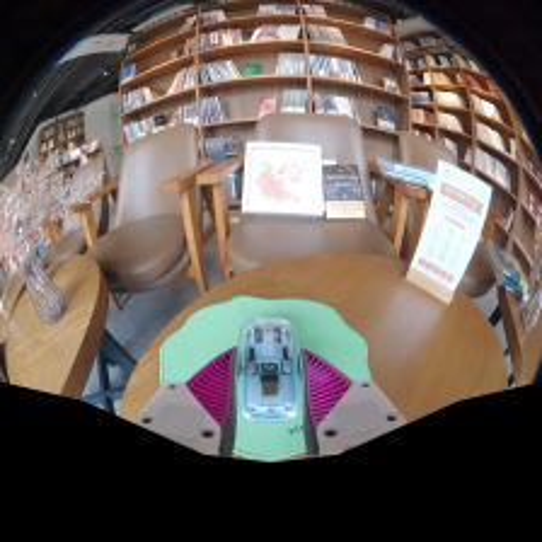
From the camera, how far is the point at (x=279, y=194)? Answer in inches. 29.3 inches.
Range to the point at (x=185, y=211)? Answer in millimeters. 619 millimeters.
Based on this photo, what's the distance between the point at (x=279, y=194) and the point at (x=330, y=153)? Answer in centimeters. 28.6 centimeters.
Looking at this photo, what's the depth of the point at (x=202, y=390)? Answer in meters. 0.095 meters.
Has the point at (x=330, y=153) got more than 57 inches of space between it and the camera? No.
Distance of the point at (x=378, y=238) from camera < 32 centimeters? No.
